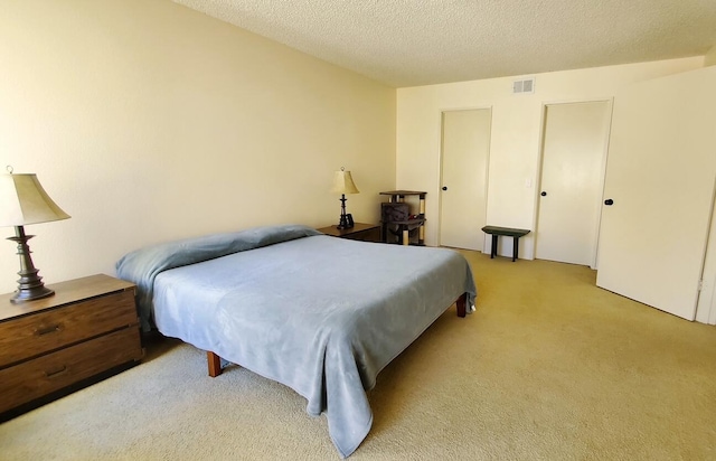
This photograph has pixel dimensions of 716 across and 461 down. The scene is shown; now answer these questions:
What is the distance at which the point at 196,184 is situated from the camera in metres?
2.93

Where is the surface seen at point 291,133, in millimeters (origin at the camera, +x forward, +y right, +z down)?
(3684, -681, -989)

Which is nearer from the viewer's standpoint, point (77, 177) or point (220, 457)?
point (220, 457)

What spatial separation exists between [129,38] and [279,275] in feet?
6.31

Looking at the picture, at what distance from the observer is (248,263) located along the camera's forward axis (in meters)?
2.53

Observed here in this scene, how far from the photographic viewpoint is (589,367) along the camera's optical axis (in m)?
2.24

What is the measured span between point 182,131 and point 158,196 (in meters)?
0.54

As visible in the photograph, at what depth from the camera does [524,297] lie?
11.3ft

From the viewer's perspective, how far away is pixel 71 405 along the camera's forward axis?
1.92 m

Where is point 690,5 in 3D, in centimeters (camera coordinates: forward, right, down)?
(252, 233, -158)

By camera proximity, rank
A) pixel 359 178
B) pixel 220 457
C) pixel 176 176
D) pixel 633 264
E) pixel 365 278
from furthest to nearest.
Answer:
pixel 359 178 > pixel 633 264 > pixel 176 176 > pixel 365 278 > pixel 220 457

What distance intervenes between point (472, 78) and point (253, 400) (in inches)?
178

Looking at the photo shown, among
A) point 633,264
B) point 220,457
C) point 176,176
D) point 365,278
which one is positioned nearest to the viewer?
point 220,457

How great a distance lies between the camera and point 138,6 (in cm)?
247

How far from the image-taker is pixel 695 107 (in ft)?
9.20

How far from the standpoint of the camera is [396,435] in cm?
169

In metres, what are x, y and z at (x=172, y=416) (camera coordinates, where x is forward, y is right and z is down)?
(1.84, -0.95, 0.95)

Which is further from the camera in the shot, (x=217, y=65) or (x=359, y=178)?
(x=359, y=178)

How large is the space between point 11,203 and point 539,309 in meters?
3.66

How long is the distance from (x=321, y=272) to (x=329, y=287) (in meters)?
0.30

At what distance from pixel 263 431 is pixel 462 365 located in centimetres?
126

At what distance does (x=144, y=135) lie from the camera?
2.60 meters

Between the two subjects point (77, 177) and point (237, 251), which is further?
point (237, 251)
